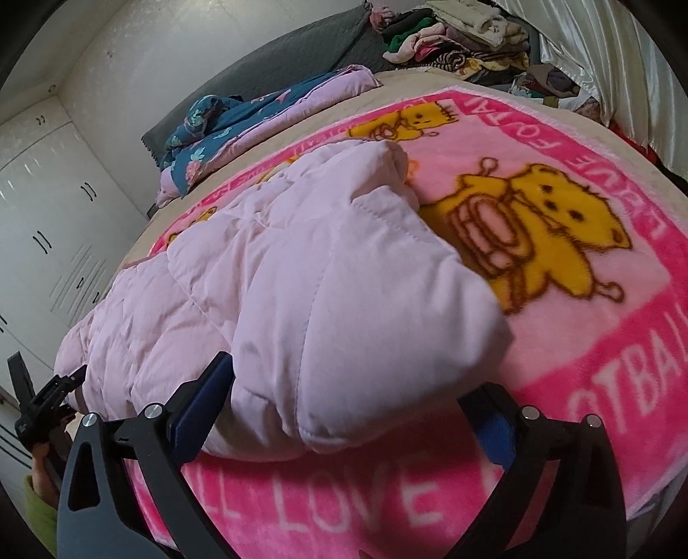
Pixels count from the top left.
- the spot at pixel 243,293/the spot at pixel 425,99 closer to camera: spot at pixel 243,293
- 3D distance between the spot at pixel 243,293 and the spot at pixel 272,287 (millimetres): 52
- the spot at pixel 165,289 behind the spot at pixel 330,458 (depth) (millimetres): 26
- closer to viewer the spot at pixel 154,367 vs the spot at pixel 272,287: spot at pixel 272,287
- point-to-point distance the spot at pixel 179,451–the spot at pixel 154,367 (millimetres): 99
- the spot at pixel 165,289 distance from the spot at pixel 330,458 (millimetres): 177
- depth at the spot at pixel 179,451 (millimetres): 60
